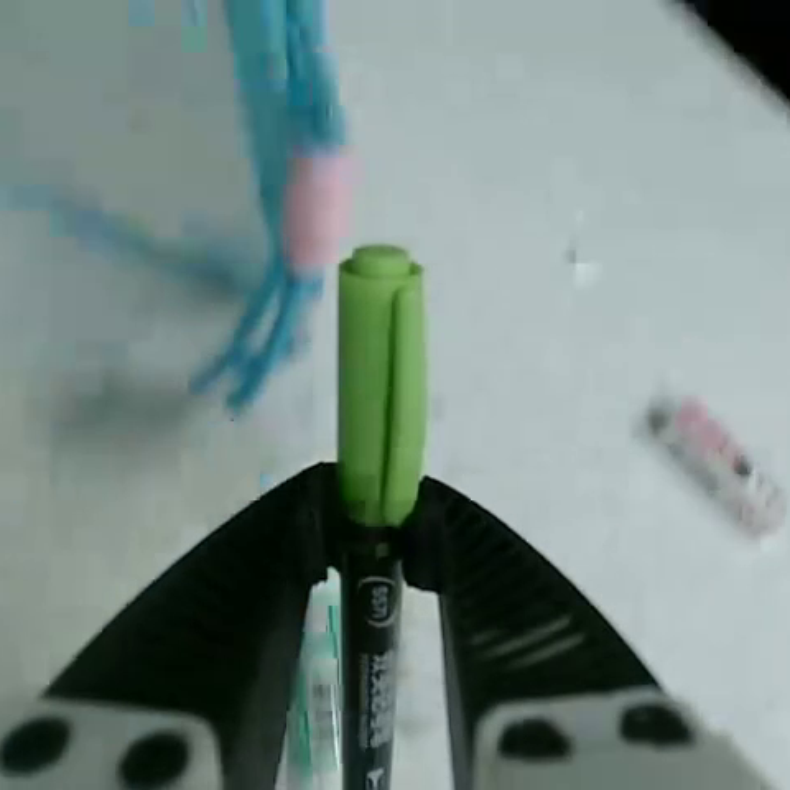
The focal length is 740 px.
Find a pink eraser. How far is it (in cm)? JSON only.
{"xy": [713, 466], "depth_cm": 31.1}
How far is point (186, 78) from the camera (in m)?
0.311
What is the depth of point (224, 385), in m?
0.274
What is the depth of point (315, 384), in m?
0.284
